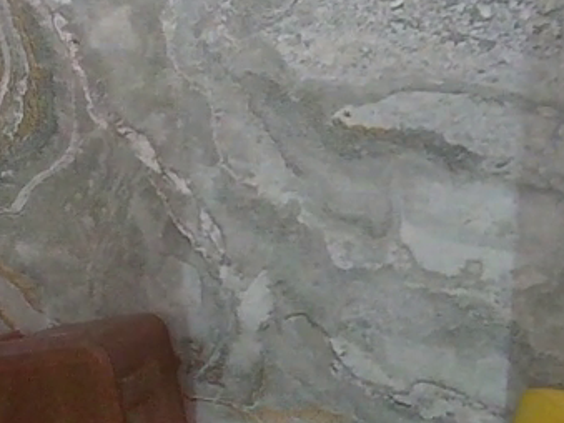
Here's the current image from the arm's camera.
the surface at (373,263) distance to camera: 10.1 centimetres
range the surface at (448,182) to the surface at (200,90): 4.2 centimetres
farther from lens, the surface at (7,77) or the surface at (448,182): the surface at (7,77)
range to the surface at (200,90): 10.7 centimetres
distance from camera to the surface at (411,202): 9.9 centimetres
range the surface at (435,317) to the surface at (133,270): 5.1 centimetres
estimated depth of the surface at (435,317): 10.0 centimetres
